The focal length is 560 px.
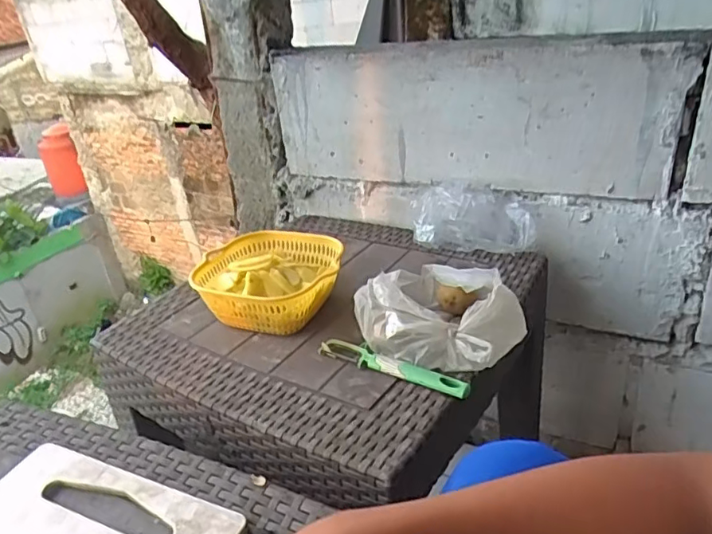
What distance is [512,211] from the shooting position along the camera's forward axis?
0.81 meters

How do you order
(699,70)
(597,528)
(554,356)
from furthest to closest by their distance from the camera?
(554,356), (699,70), (597,528)

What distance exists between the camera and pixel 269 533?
1.446 feet

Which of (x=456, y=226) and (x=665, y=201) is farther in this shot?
(x=456, y=226)

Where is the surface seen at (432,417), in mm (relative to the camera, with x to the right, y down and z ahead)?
(74, 144, 536)

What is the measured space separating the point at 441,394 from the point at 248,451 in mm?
206

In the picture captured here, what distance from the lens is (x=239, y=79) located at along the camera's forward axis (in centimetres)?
99.2

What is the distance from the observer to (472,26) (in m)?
2.14

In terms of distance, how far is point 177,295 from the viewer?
789 mm

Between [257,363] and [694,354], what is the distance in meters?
0.65

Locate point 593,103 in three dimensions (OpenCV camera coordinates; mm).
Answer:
(316, -218, 744)

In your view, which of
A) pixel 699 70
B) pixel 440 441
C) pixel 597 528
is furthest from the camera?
pixel 699 70

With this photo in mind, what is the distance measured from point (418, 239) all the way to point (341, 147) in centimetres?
25.9

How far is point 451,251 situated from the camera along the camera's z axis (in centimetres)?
82.0

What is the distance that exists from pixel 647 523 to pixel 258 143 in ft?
2.89

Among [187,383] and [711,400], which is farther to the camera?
[711,400]

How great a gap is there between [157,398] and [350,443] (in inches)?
10.15

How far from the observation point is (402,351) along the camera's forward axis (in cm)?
60.4

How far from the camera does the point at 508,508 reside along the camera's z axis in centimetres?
30.0

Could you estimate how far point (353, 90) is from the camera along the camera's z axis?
905mm

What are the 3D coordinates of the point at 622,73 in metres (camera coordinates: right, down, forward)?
(0.338, -0.245, 0.709)

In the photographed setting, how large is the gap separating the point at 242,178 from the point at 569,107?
0.60m

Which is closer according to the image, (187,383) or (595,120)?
(187,383)
